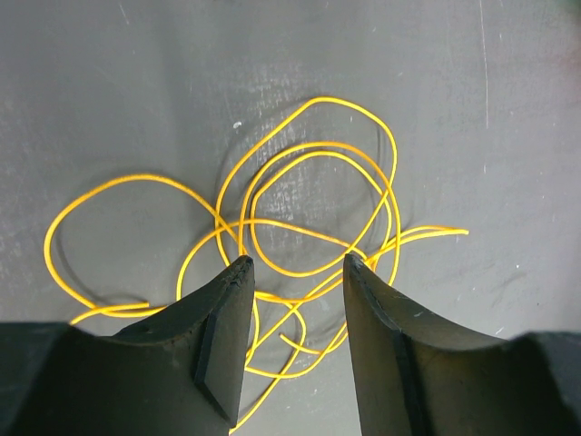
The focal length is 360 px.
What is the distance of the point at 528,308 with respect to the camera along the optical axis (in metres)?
0.34

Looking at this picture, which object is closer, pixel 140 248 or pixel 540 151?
pixel 140 248

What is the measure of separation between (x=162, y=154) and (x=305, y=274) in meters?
0.09

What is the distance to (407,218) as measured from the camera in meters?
0.23

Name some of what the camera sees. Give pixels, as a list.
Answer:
- yellow cable (313, 194)

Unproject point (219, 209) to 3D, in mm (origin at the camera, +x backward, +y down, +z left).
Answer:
(-170, -4, 36)

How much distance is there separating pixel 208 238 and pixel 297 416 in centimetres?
15.1

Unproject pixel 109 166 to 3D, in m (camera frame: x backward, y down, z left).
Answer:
(-0.145, -0.021, 0.076)

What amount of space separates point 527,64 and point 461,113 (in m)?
0.07

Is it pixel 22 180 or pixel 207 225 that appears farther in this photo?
pixel 207 225

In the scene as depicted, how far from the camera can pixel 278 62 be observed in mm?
163

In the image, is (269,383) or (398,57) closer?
(398,57)

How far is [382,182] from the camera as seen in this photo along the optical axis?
0.21 m

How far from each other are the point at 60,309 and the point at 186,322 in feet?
0.36

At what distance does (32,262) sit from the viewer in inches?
5.62

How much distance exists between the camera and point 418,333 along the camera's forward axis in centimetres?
6.9

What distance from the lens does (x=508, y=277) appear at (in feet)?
1.02

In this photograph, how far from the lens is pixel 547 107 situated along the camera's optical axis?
262 mm
